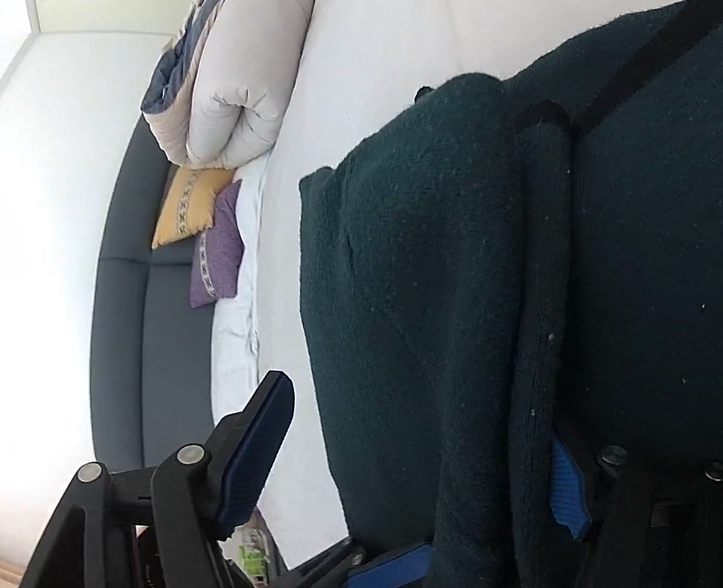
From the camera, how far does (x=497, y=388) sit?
0.08 m

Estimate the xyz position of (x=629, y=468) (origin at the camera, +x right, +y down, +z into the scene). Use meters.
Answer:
(0.061, 0.042, 0.066)

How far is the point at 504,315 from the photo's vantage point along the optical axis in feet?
0.27

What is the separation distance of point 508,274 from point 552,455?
0.148 feet

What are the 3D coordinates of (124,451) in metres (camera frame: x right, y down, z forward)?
(-0.987, 0.641, 1.261)

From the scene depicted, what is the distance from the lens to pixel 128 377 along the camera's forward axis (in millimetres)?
1360

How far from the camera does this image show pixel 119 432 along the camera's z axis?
1.28 meters

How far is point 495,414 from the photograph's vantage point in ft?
0.28

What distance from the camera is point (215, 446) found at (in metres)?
0.09

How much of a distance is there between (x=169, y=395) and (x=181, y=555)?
1.53 m

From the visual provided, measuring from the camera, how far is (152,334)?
140.5 centimetres

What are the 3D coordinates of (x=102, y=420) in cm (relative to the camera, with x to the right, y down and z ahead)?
(-108.9, 52.0, 126.7)

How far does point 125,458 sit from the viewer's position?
125.1 cm

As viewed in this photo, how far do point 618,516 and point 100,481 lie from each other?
110mm

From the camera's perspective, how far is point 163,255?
143.3cm

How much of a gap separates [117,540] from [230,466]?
0.108ft

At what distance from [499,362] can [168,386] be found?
1.55 meters
